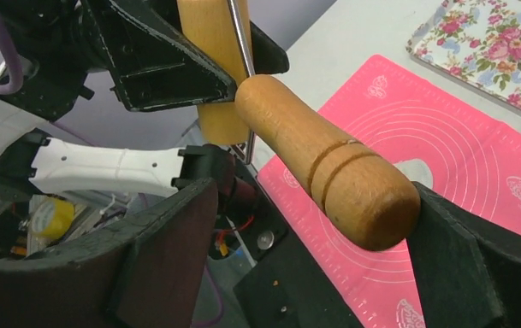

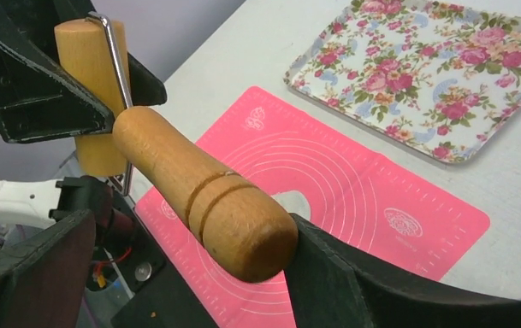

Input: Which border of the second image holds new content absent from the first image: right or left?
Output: Right
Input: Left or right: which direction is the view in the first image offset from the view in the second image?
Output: Left
